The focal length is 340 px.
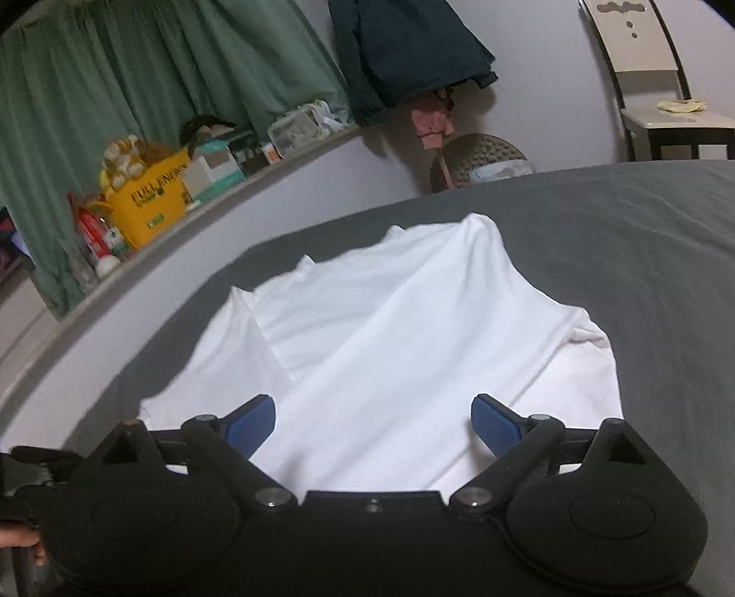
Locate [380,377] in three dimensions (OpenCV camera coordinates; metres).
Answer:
(0.005, 0.040, 0.234)

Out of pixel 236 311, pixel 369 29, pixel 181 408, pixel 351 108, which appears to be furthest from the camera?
pixel 351 108

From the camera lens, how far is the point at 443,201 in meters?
0.467

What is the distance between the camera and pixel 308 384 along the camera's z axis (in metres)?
0.257

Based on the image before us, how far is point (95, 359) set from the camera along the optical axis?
1.604 feet

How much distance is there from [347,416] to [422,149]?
1.541 m

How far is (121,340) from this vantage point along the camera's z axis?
1.766 ft

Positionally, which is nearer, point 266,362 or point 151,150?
point 266,362

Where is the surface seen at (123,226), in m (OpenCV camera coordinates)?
(-0.806, -0.298, 0.865)

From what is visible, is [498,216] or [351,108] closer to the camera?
[498,216]

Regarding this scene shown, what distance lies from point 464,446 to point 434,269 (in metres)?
0.181

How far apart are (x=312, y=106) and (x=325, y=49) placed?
260mm

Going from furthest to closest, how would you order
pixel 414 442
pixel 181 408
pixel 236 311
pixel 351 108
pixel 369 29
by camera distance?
1. pixel 351 108
2. pixel 369 29
3. pixel 236 311
4. pixel 181 408
5. pixel 414 442

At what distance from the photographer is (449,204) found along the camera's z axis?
449 mm

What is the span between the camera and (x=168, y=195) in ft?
3.125

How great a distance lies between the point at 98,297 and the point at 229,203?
39.8cm

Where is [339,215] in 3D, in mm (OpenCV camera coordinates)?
(-113, -350, 1120)

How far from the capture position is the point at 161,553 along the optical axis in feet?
0.134

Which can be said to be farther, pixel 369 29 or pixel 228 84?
pixel 228 84

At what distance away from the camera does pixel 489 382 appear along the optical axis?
0.612ft

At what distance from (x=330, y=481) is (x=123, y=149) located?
3.983 ft

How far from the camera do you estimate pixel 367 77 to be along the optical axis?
1.028m

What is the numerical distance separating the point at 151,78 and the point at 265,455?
172.5 cm
